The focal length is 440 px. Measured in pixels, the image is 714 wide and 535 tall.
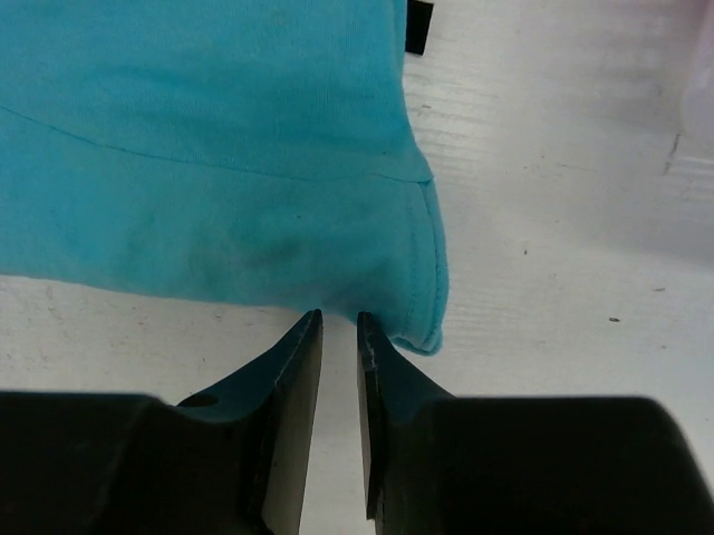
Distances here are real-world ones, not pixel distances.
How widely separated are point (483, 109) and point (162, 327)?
15.0cm

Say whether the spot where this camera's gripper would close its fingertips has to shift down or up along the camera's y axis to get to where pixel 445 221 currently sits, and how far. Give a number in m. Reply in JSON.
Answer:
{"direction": "up", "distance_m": 0.037}

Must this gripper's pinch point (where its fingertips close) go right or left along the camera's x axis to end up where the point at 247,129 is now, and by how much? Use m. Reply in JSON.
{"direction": "left", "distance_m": 0.032}

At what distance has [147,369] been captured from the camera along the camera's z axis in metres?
0.182

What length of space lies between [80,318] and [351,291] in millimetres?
110

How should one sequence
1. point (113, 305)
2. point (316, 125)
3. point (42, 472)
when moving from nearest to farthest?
1. point (42, 472)
2. point (316, 125)
3. point (113, 305)

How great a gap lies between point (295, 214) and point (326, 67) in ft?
0.168

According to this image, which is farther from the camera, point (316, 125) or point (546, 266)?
point (546, 266)

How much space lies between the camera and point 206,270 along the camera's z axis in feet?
0.540

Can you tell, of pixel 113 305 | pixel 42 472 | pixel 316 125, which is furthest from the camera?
pixel 113 305

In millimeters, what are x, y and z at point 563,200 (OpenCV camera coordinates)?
(80, -29, 169)

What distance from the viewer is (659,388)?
19.5 centimetres

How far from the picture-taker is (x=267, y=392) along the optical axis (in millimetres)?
81

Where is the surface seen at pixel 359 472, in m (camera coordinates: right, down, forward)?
(0.001, 0.092, 0.201)

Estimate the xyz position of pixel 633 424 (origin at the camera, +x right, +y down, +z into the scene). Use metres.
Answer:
(0.022, 0.012, 0.034)

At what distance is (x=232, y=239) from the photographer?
16.1 cm

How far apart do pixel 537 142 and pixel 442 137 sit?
0.118 feet

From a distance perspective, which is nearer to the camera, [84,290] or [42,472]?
[42,472]

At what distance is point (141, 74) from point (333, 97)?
6.4cm

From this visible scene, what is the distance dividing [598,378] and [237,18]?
20.2cm

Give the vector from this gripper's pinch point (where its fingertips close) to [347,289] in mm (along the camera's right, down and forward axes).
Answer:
(3, -11, 19)

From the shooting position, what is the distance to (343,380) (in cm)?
18.7

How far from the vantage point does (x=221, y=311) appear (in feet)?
0.577

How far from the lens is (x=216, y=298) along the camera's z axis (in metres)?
0.172

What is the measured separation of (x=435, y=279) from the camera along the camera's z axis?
164 millimetres

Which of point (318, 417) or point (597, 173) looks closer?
point (597, 173)

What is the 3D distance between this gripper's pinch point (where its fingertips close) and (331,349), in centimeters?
3.7
